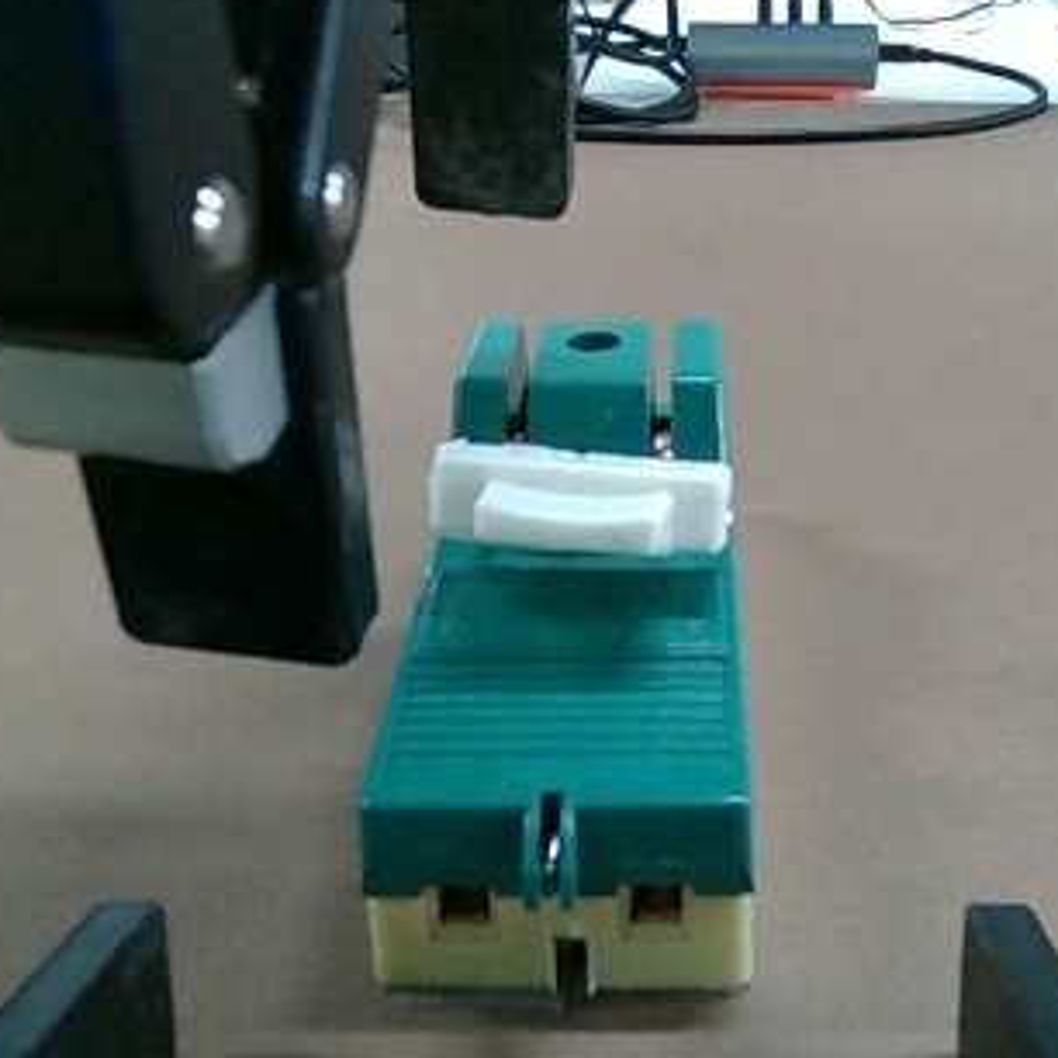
The narrow green block — how wide is it in reality?
[a] 2.4cm
[b] 4.3cm
=> b
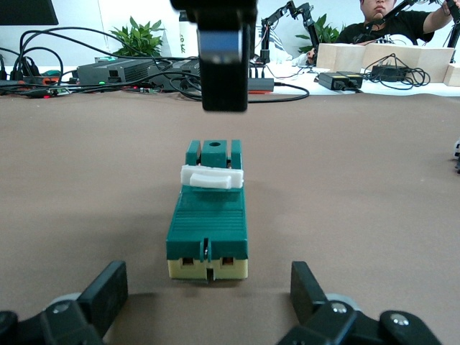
The switch — how wide is it in reality?
[a] 7.5cm
[b] 4.2cm
=> b
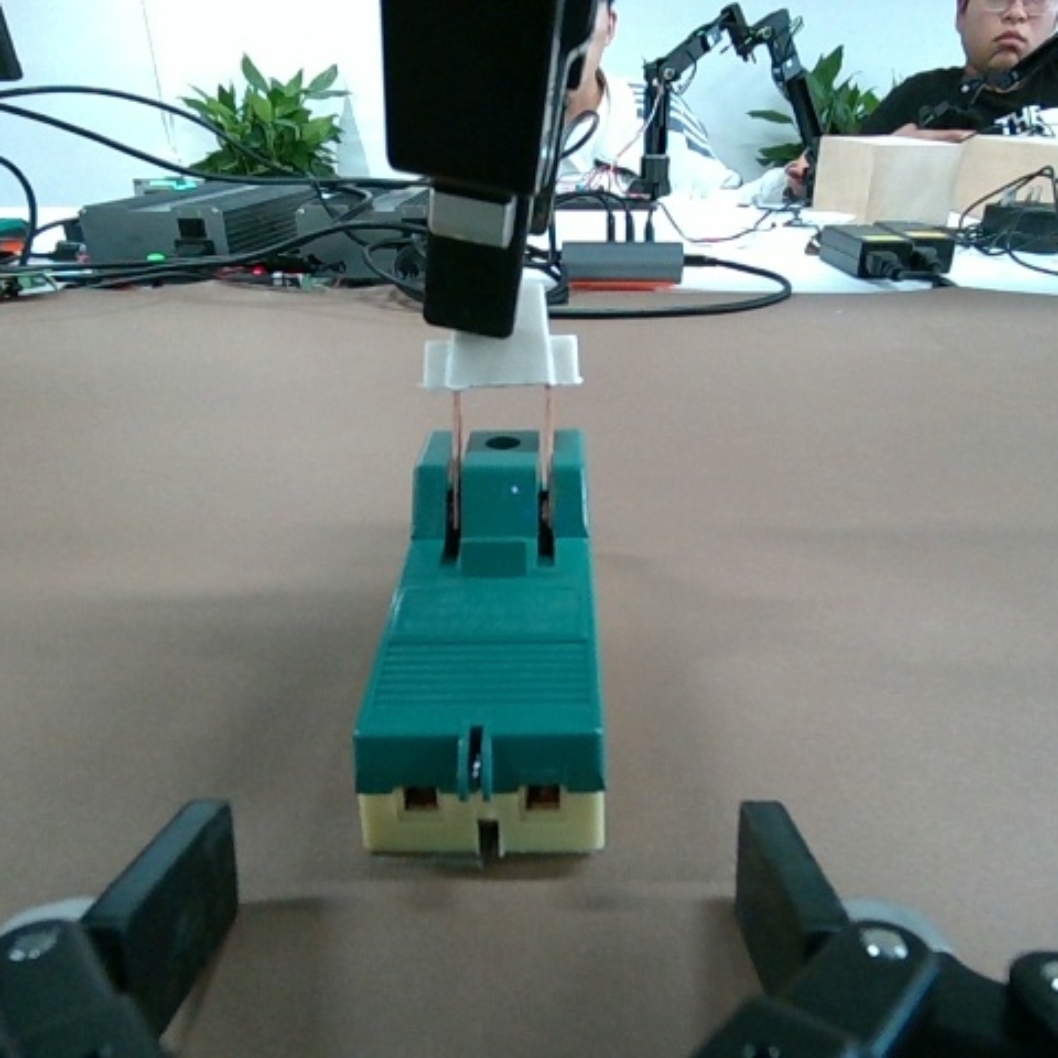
The load switch — how wide is it in reality?
[a] 3.0cm
[b] 6.0cm
[c] 4.2cm
[d] 8.5cm
=> c
